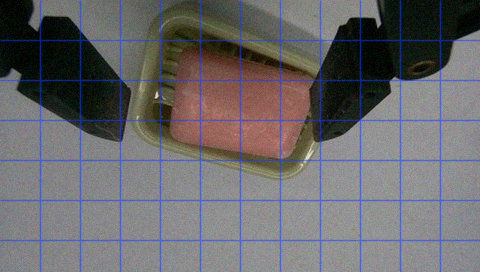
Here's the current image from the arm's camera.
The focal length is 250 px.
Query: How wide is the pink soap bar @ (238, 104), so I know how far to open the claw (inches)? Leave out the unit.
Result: 2.0
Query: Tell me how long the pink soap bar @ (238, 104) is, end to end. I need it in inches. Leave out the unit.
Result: 2.9
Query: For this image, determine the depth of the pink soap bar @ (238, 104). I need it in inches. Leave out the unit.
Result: 5.3
